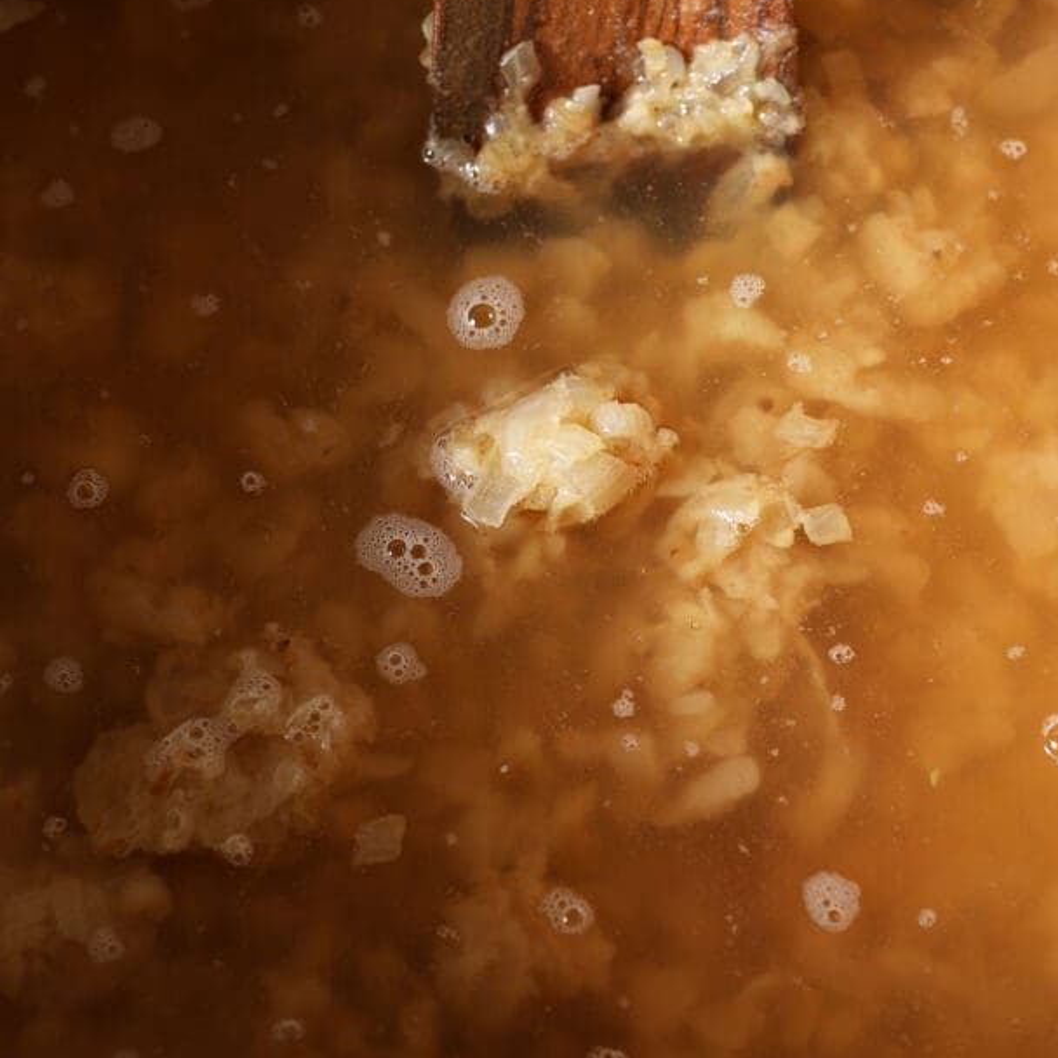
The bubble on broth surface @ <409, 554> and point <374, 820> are 42 millimetres apart.
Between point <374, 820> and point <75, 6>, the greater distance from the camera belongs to point <75, 6>.
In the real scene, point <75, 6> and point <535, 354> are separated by 102 millimetres, point to point.
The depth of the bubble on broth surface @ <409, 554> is 446 millimetres.
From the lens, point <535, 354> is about 462 millimetres away.
